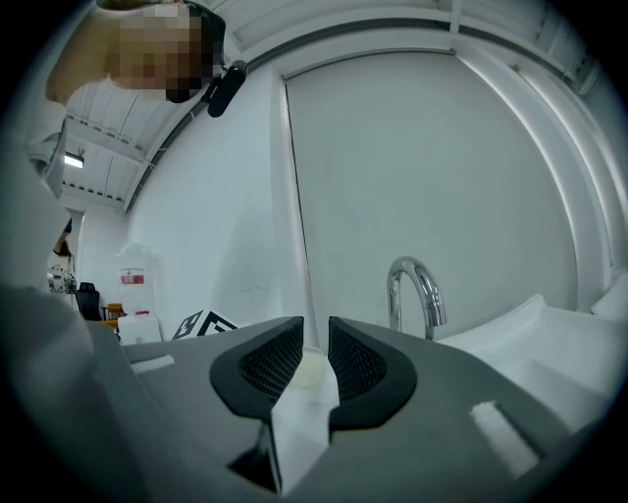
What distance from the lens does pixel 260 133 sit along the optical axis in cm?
51.4

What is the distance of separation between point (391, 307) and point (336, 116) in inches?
32.02

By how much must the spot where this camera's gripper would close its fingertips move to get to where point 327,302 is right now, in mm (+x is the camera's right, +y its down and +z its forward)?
(51, 134, 378)

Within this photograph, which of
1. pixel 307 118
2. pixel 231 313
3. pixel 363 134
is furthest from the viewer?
pixel 307 118

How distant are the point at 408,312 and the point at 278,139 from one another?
81.0 centimetres

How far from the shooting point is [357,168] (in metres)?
0.51

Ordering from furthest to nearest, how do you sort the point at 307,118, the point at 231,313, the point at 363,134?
the point at 307,118 > the point at 363,134 > the point at 231,313

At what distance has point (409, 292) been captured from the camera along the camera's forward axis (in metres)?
0.40

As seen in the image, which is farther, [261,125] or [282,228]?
[261,125]

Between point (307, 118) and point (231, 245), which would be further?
point (307, 118)

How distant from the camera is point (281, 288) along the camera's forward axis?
0.39m

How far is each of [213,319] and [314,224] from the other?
43.1 centimetres

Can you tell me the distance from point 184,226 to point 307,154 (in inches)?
27.51

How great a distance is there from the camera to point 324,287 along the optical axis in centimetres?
49.5

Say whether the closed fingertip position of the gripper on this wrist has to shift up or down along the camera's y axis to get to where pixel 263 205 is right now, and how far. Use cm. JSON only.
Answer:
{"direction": "up", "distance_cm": 18.3}

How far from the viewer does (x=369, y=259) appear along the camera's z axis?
1.508 feet

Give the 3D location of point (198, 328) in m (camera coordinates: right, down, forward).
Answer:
(-0.153, 0.108, 0.153)

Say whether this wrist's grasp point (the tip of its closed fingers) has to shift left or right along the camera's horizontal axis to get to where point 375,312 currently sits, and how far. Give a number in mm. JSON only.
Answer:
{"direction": "right", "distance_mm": 200}

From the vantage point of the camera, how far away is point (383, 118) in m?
0.50

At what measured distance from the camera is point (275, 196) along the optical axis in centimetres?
45.2

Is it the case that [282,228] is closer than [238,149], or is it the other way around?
[282,228]

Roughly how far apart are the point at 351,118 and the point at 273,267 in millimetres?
728

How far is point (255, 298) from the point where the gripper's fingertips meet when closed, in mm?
362

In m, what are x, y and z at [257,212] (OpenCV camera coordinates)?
(-0.180, -0.109, 0.448)

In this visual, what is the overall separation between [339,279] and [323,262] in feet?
0.26

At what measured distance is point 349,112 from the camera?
556mm

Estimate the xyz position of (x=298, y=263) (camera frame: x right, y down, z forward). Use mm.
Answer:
(-53, 57, 500)
